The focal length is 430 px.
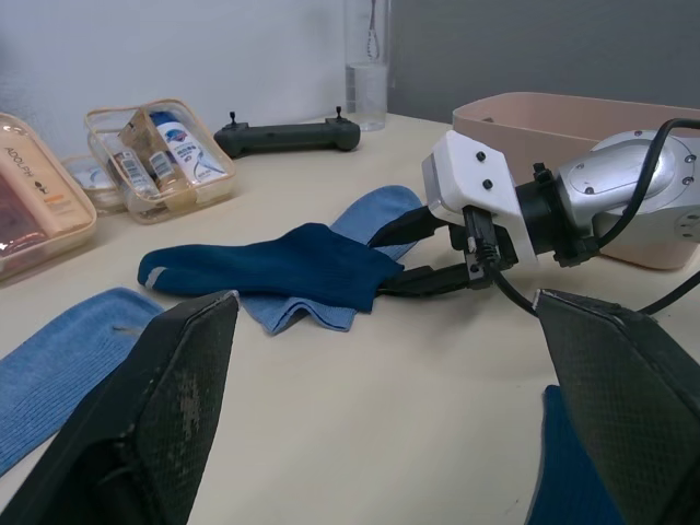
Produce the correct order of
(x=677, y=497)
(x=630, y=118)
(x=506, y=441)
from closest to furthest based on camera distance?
(x=677, y=497), (x=506, y=441), (x=630, y=118)

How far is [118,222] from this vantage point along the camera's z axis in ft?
1.50

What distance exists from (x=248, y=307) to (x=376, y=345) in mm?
97

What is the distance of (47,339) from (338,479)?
8.21 inches

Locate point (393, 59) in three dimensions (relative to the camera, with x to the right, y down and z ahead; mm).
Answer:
(97, -436, 940)

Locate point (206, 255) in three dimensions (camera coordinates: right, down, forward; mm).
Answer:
(-117, -4, 356)

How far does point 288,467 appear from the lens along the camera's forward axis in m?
0.20

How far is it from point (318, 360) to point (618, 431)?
20.9 cm

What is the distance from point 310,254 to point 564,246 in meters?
0.19

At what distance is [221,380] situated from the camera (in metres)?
0.09

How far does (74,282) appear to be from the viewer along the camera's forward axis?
358 millimetres

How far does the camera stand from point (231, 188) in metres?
0.50

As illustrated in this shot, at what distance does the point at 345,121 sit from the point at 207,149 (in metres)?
0.24

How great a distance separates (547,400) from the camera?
0.763 feet

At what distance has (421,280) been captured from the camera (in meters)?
0.30

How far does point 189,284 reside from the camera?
1.060ft

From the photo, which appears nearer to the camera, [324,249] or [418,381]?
[418,381]

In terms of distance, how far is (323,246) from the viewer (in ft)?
1.19

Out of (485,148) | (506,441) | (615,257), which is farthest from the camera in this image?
(615,257)

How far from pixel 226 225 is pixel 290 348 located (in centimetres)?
20.6

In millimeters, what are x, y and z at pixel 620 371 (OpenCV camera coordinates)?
(44, 18, 70)

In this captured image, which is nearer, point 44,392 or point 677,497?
point 677,497

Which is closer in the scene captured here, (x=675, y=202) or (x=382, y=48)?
(x=675, y=202)
